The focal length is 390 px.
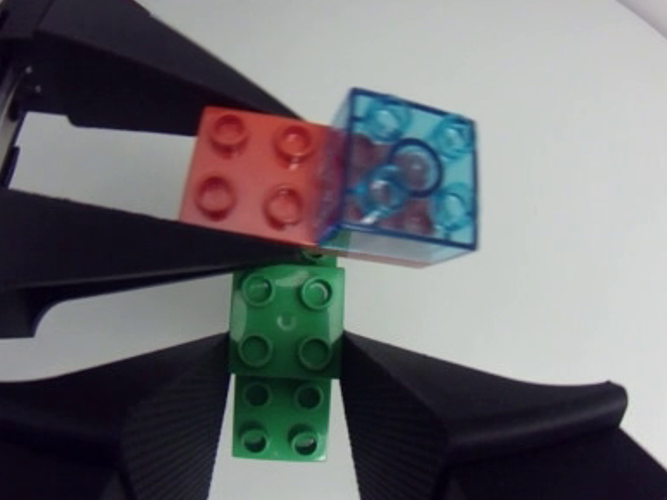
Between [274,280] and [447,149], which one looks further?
[274,280]

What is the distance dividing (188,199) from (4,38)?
2.58 inches

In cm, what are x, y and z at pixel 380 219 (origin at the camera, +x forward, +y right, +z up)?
(7.2, 0.9, 0.5)

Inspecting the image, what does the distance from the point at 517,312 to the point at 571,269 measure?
0.179 ft

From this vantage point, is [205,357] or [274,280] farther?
[274,280]

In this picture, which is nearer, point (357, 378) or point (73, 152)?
point (357, 378)

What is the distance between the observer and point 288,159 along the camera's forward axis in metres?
0.09

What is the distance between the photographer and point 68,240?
62mm

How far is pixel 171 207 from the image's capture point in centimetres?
29.3

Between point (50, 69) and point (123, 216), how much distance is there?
5.2 centimetres

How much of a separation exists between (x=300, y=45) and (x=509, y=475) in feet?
1.29

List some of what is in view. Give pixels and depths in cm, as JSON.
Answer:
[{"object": "long green brick", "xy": [283, 371], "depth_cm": 10.4}]

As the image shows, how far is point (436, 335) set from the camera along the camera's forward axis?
0.775 feet

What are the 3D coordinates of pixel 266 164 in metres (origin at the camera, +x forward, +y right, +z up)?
(0.088, -0.015, 0.020)

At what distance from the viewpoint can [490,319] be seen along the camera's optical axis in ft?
0.77

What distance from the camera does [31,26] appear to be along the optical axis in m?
0.06

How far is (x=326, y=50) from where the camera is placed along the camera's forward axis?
13.57 inches

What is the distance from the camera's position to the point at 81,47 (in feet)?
0.22
